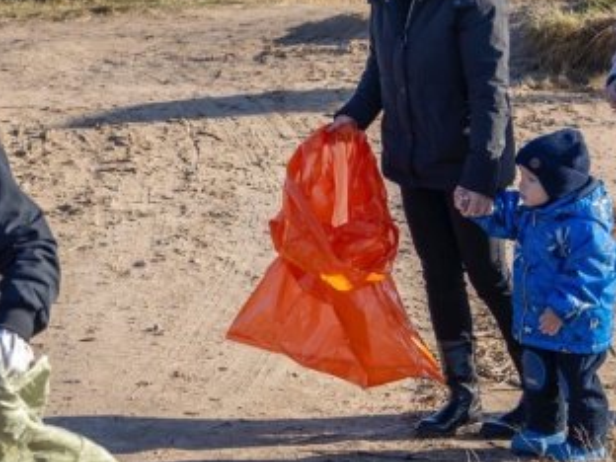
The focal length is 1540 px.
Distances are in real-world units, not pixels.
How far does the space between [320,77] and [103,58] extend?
2312 millimetres

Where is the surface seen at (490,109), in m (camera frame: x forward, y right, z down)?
(5.10, 0.58, -0.39)

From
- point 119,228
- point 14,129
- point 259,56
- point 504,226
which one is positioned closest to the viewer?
point 504,226

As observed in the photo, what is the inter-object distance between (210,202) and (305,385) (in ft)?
9.65

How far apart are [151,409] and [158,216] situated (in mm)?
2989

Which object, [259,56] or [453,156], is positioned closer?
[453,156]

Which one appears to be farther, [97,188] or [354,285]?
[97,188]

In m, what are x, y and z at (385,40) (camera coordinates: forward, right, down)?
(5.35, 0.26, -0.65)

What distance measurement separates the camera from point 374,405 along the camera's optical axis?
6006 mm

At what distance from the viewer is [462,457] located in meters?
5.36

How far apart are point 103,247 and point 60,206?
908mm

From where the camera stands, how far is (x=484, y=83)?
5.10 metres

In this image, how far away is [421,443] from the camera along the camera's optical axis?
5.51m

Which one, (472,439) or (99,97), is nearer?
(472,439)

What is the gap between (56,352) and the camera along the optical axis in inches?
260

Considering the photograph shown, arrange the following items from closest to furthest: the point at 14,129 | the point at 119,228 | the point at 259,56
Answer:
the point at 119,228, the point at 14,129, the point at 259,56

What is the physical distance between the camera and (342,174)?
18.3 ft

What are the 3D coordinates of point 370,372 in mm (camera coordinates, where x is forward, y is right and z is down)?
(5470, 213, 492)

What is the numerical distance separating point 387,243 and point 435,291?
0.77ft

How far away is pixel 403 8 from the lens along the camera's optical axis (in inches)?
208

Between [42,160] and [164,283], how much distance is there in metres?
2.58

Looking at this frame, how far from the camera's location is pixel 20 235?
3.41m

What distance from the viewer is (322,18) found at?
14.8 meters
